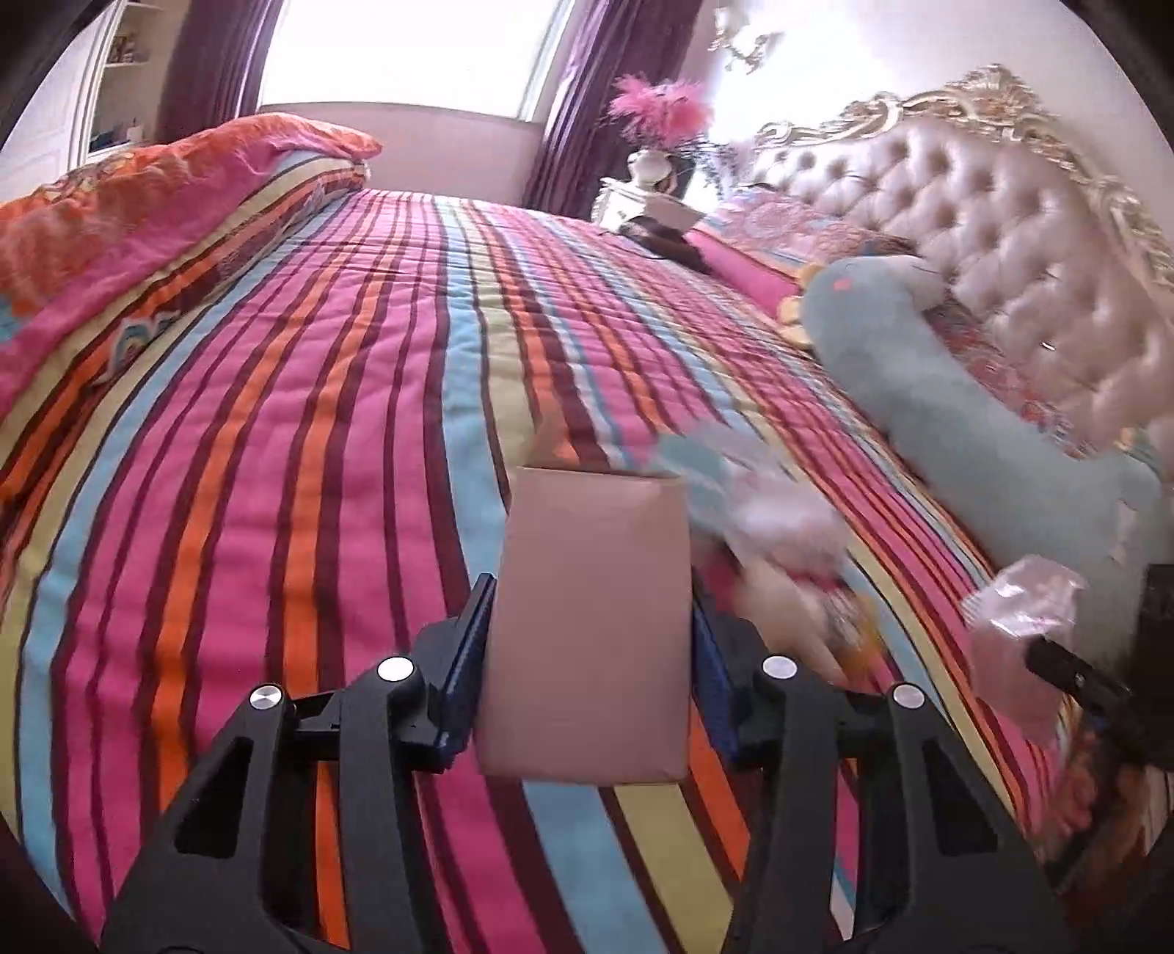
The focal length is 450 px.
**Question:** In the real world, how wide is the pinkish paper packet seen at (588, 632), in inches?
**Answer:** 1.7

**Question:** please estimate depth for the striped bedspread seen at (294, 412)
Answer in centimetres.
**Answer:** 26.2

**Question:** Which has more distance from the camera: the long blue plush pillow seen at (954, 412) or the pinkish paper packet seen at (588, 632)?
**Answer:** long blue plush pillow

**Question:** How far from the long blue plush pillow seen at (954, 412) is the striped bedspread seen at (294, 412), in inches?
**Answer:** 31.8

